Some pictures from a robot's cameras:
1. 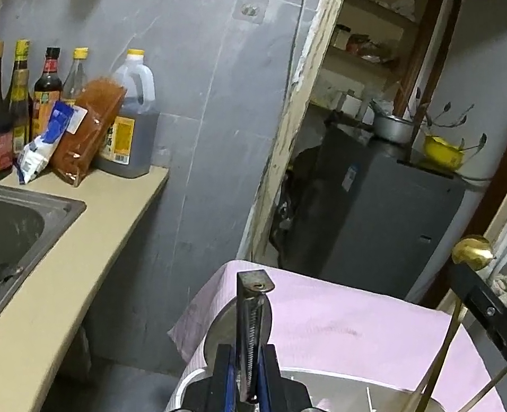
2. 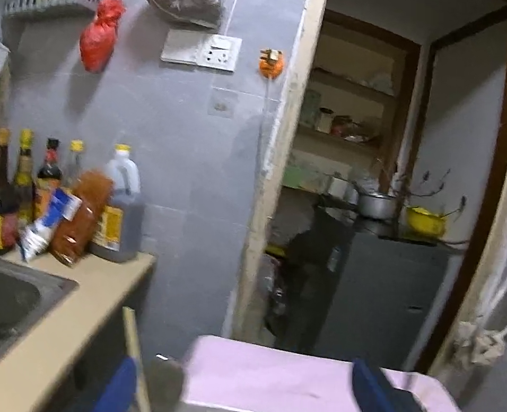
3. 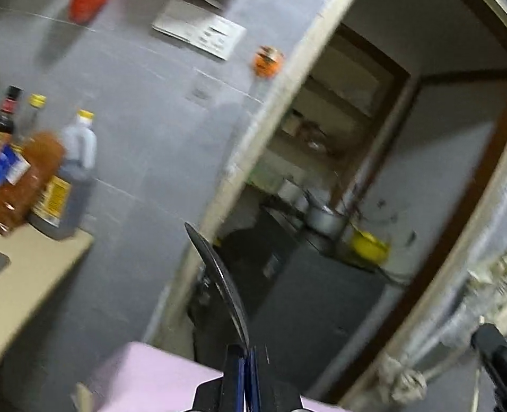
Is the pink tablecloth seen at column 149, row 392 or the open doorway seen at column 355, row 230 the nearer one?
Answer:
The pink tablecloth.
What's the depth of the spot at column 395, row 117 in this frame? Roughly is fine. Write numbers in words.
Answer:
One hundred ninety centimetres.
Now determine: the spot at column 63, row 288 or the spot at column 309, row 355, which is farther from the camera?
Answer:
The spot at column 309, row 355.
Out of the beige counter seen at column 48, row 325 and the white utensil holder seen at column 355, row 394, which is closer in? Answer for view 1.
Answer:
The white utensil holder.
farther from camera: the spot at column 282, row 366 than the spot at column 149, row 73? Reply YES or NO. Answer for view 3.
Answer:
YES.
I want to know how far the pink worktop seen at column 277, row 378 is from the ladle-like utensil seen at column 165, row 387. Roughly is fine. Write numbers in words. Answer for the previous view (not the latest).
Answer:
Twenty-eight centimetres.
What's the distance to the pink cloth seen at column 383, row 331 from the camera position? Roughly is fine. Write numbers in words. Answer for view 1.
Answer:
Forty-one centimetres.
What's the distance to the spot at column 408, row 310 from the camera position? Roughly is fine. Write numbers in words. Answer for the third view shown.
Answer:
Ninety-three centimetres.
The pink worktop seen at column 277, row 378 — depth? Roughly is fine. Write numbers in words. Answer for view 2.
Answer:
Forty-one centimetres.
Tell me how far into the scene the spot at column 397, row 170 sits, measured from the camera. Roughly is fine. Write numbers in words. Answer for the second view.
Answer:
One hundred ninety-two centimetres.
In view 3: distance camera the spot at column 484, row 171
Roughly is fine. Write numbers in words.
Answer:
Eighty-eight centimetres.
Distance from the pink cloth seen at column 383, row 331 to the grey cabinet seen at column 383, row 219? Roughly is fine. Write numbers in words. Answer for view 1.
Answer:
Eighty-three centimetres.
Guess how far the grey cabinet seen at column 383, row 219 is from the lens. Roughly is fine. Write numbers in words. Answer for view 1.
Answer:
One hundred seventeen centimetres.
